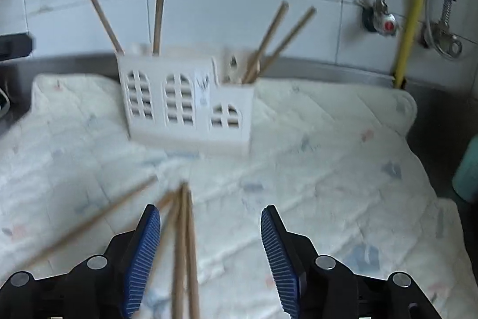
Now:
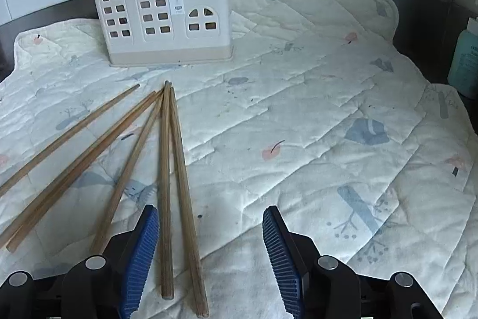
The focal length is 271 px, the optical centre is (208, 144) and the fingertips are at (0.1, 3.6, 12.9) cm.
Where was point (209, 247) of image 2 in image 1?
out of view
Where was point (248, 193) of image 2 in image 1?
[249, 317]
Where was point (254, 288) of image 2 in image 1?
out of view
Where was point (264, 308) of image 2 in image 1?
out of view
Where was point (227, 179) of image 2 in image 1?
[233, 301]
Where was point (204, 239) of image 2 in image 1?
out of view
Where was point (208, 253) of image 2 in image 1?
out of view
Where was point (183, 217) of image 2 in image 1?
out of view
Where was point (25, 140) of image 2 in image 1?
[43, 215]
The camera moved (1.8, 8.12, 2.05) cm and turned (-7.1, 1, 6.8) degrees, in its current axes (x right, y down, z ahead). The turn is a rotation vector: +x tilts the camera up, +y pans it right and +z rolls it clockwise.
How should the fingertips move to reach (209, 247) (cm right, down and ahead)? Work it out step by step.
In image 1: out of view, so can't triangulate
Depth ≈ 15.8 cm
Right of the camera ≈ 0.1 cm
Down from the camera ≈ 6.3 cm
From the fingertips = (right, down, depth) - fingertips = (0.1, 6.3, 15.8) - (0.1, 3.6, 12.9) = (0.0, 2.7, 2.9) cm
Is that point where the fingertips would close? no
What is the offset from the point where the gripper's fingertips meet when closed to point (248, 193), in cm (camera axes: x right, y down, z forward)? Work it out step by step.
In image 1: (249, 317)
Lens distortion: too large to triangulate
Depth ≈ 18.6 cm
Right of the camera = (x - centre x) · depth / focal length = (248 - 208) · 18.6 / 271 = 2.7 cm
Down from the camera = (y - centre y) · depth / focal length = (193 - 144) · 18.6 / 271 = 3.4 cm
From the fingertips = (right, down, depth) - fingertips = (2.7, 3.4, 18.6) - (0.1, 3.6, 12.9) = (2.6, -0.2, 5.7) cm
Is that point where the fingertips would close? no
